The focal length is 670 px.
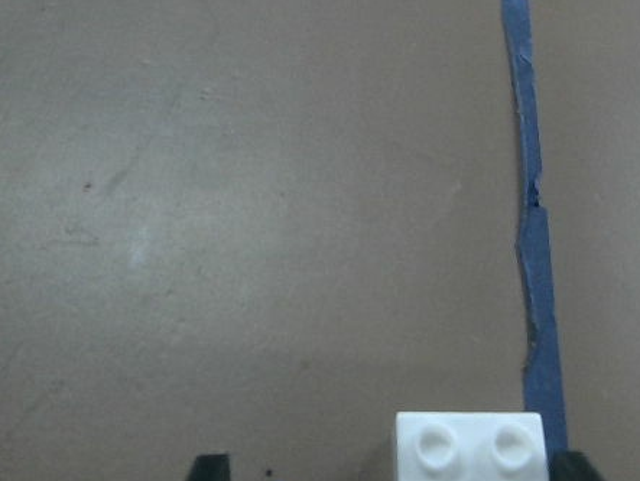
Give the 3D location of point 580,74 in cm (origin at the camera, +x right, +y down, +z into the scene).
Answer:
(8.6, -5.5, 22.1)

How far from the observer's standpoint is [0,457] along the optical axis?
0.17 meters

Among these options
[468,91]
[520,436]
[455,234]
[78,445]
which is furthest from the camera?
[468,91]

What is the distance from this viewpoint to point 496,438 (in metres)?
0.14

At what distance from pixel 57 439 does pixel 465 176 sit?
0.439ft

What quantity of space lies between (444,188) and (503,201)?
0.70 inches

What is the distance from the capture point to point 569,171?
0.20 meters

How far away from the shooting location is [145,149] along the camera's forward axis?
0.21 m

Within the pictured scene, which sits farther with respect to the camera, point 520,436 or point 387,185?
point 387,185

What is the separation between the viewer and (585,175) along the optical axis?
0.660 feet

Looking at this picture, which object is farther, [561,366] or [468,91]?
[468,91]

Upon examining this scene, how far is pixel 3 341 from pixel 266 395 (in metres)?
0.07

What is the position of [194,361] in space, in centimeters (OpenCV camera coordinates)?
(-3.3, 3.2, 17.8)

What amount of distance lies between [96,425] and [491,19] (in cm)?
18.3

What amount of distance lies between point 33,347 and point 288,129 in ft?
0.32

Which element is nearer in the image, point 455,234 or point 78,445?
point 78,445

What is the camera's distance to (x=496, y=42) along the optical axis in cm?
23.0

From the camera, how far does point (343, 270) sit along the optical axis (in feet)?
0.62

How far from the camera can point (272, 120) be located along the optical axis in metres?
0.22

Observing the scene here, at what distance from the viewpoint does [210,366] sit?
177 millimetres

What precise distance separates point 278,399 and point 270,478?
19 mm

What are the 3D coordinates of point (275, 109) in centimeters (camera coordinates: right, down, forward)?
(-1.5, -4.3, 21.9)

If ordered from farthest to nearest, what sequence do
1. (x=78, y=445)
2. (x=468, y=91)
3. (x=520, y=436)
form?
(x=468, y=91), (x=78, y=445), (x=520, y=436)
